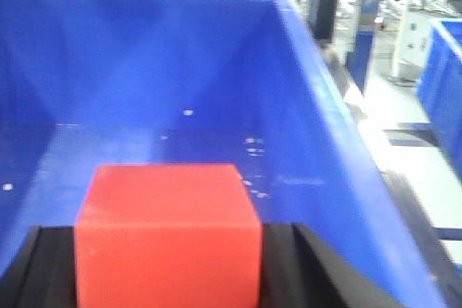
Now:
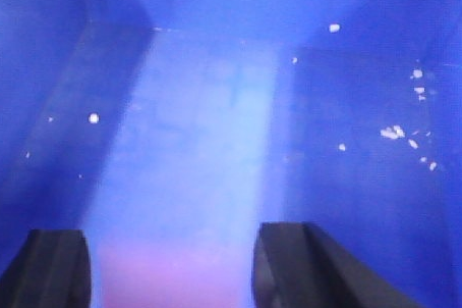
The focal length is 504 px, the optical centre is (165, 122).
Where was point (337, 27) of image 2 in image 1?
[190, 112]
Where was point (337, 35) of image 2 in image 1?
[191, 118]
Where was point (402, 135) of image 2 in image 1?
[240, 178]
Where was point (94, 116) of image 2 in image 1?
[8, 185]
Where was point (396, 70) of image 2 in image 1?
[234, 139]
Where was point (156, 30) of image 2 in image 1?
[58, 125]
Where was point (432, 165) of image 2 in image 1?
[261, 194]
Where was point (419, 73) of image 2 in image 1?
[251, 140]
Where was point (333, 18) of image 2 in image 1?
[185, 107]
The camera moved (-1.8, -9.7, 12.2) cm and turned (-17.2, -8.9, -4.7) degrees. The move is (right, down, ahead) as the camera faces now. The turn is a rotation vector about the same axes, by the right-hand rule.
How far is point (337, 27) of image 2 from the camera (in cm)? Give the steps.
In image 1: (190, 112)
Lens distortion: small
With the camera's turn undone = (190, 112) rotated by (17.2, 8.9, 4.7) degrees = (281, -41)
Shift in y = -41 - 27 = -68 px
Pixels from centre = -41 - 122 = -163 px
Depth = (focal length * move down - pixels from centre * move ahead) / shift = (504 * (-9.7) - (-163) * 12.2) / (-68) = (-4888.8 - (-1988.6)) / (-68) = -2900.2 / (-68) = 42.6 cm
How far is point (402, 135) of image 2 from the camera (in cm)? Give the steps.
In image 1: (240, 178)
Lens distortion: small
With the camera's turn undone = (240, 178) rotated by (17.2, 8.9, 4.7) degrees = (326, 34)
Shift in y = 34 - 135 = -101 px
Pixels from centre = 34 - 122 = -88 px
Depth = (focal length * move down - pixels from centre * move ahead) / shift = (504 * (-9.7) - (-88) * 12.2) / (-101) = (-4888.8 - (-1073.6)) / (-101) = -3815.2 / (-101) = 37.8 cm
